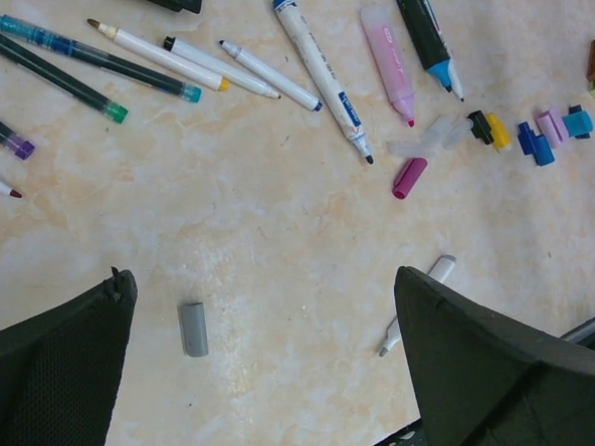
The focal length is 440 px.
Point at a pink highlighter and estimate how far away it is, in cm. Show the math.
Location: (375, 16)
Opposite edges: (371, 6), (409, 126)
Size in the image = √((409 − 371)² + (126 − 6)²) = 126 px
Physical size ≈ 10.4 cm
Depth = focal length × physical size / size in the image = 440 × 10.4 / 126 = 36.3 cm
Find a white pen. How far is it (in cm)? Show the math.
Location: (310, 101)
Opposite edges: (219, 41), (320, 108)
Size in the image = √((320 − 219)² + (108 − 41)²) = 121 px
Physical size ≈ 8.4 cm
Depth = focal length × physical size / size in the image = 440 × 8.4 / 121 = 30.5 cm
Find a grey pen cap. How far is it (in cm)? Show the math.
Location: (191, 311)
Opposite edges: (190, 303), (197, 357)
Size in the image = √((197 − 190)² + (357 − 303)²) = 54 px
Physical size ≈ 3.2 cm
Depth = focal length × physical size / size in the image = 440 × 3.2 / 54 = 26.1 cm
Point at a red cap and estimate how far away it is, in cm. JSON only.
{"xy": [416, 164], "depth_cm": 35.8}
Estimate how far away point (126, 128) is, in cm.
25.4
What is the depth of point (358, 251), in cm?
33.0
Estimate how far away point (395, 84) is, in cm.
35.5
